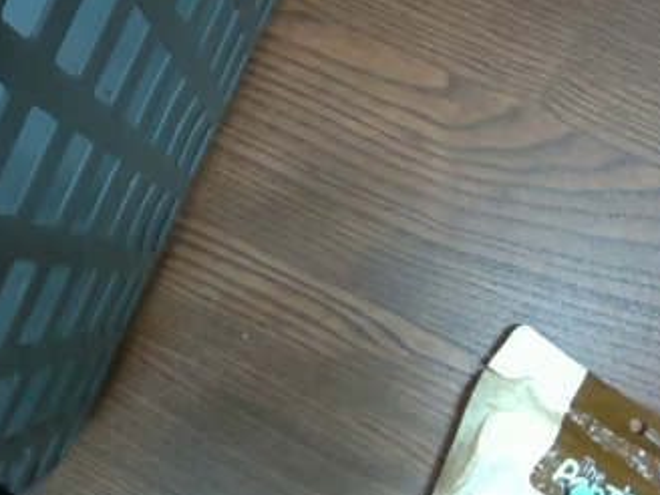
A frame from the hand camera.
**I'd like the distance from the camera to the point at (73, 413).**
0.295 meters

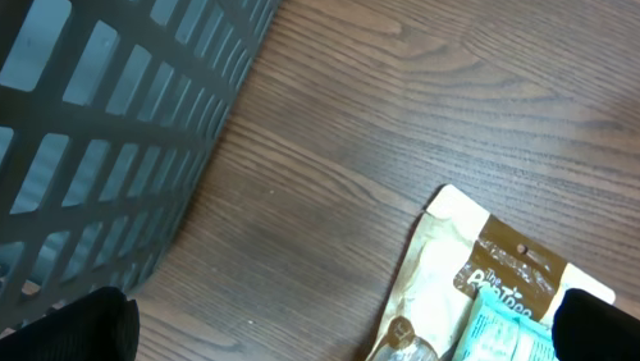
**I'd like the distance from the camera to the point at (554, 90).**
0.317 meters

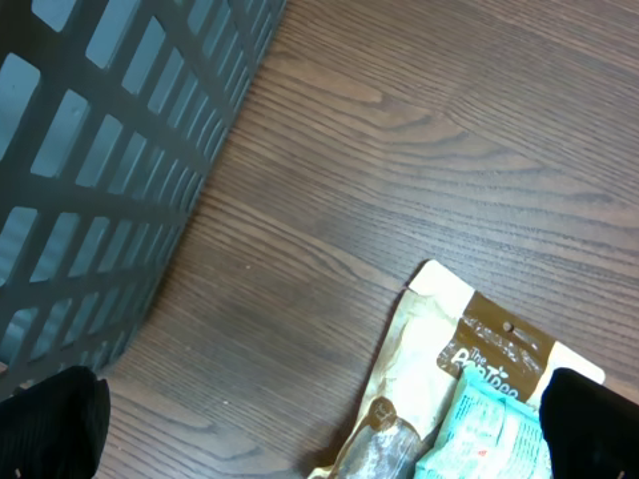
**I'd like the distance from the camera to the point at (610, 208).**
0.324 meters

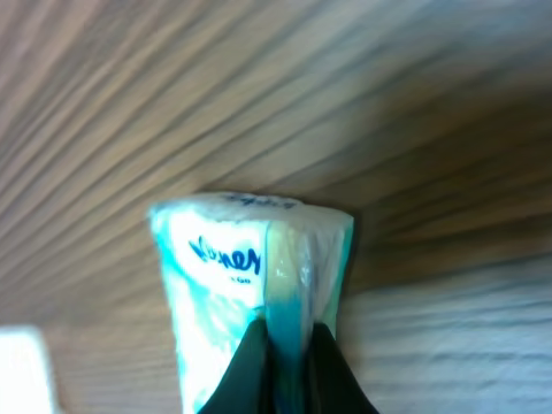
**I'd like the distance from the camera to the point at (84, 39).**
0.124 meters

